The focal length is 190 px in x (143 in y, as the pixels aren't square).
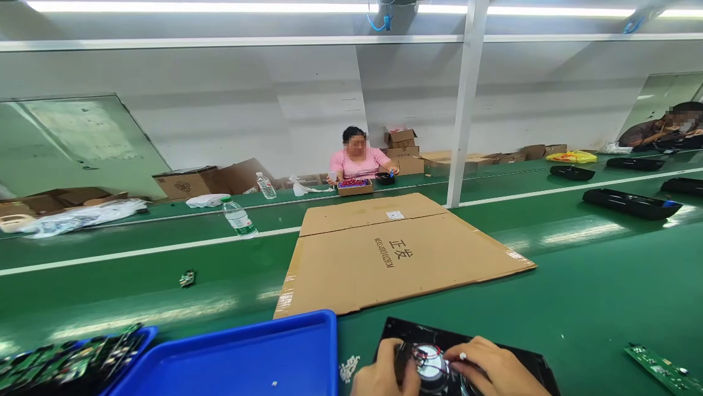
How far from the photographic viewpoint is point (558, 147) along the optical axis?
3083mm

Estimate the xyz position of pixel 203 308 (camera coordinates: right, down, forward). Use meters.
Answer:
(-0.356, 0.360, 0.518)

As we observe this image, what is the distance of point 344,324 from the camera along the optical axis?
1.268 ft

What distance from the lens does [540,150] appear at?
3.168 metres

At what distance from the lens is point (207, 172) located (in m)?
3.295

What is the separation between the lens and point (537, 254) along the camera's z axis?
47.3 cm

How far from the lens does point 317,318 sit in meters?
0.385

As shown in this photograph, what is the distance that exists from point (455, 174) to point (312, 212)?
0.685 metres

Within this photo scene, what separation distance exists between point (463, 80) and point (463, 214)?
0.623 m

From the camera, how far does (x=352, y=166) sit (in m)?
1.584

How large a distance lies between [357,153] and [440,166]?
638 millimetres

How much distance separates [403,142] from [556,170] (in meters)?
2.073

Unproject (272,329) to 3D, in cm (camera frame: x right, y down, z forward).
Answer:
(-14.5, 32.9, 38.1)

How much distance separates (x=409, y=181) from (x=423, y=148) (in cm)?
199.7

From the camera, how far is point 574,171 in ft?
3.308

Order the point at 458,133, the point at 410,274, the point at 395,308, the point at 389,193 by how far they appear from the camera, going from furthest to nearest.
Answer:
the point at 389,193 > the point at 458,133 > the point at 410,274 > the point at 395,308

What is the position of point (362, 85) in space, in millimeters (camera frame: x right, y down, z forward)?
(145, -1733, 2288)

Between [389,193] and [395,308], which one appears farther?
[389,193]

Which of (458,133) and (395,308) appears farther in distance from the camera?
(458,133)

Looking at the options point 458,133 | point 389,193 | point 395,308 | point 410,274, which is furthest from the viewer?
point 389,193

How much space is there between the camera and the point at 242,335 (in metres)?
0.378

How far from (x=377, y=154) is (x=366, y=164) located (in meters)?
0.148
